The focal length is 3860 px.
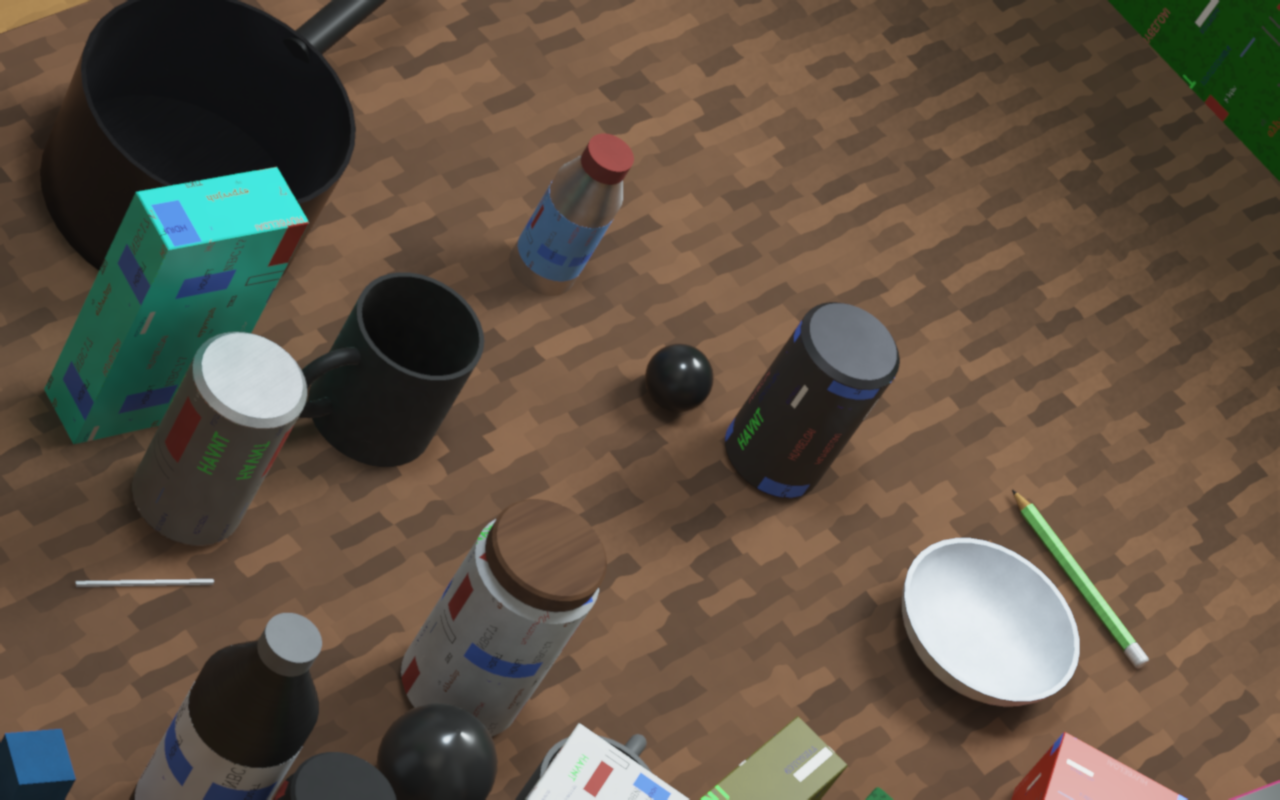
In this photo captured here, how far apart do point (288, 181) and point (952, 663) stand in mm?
506

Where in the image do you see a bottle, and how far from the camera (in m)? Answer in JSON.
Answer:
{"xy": [240, 719], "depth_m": 1.966}

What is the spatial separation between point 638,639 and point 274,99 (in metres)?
0.406

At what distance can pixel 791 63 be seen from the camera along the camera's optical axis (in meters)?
2.655

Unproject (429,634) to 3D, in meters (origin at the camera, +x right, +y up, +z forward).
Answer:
(-0.118, -0.131, 2.159)

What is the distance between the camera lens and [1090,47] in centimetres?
279.7

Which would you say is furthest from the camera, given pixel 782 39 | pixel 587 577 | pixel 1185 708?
pixel 782 39

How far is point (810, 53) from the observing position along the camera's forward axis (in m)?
2.670

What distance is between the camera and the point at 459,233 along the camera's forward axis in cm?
243.0

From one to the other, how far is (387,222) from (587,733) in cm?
52.9

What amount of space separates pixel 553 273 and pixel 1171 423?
1.495 feet

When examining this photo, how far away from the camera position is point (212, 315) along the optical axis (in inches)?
85.15

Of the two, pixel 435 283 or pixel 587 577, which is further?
pixel 435 283

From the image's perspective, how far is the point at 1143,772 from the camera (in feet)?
7.818

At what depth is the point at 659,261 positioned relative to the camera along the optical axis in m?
2.486

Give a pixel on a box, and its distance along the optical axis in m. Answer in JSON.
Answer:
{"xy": [171, 296], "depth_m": 2.122}

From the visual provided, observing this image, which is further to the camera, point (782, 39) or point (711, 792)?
point (782, 39)

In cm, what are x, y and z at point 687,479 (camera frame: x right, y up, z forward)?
(2.9, -4.9, 238.0)

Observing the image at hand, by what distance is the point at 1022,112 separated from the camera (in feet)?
8.930
